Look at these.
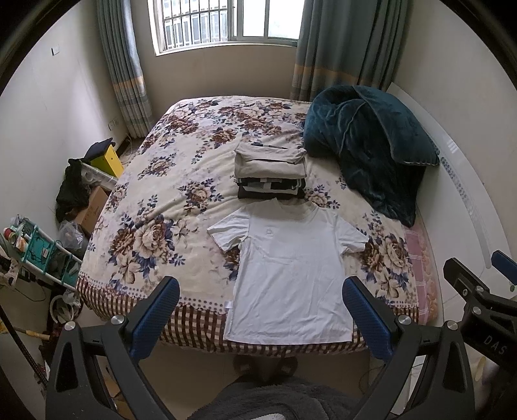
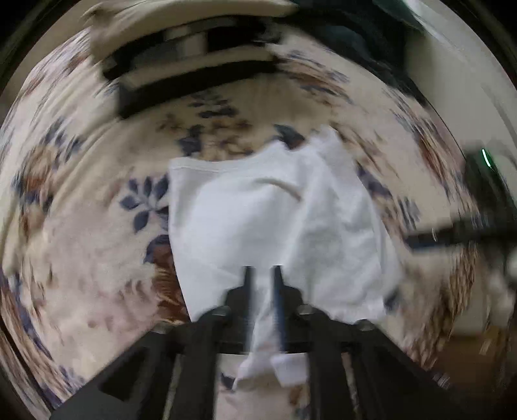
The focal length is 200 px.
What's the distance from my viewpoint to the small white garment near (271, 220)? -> 185 millimetres
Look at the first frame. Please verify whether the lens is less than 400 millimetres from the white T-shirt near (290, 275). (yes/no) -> no
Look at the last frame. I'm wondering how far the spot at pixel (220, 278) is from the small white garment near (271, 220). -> 72 millimetres
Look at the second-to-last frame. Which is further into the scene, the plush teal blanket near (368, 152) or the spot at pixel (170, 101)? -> the spot at pixel (170, 101)
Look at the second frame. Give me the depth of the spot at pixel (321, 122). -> 289 millimetres
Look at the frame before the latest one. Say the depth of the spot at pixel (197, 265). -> 683 millimetres
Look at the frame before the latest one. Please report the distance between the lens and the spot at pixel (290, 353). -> 548 millimetres
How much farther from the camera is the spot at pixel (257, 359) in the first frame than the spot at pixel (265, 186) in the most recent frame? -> 630 millimetres
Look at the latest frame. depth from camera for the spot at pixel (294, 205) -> 194 millimetres
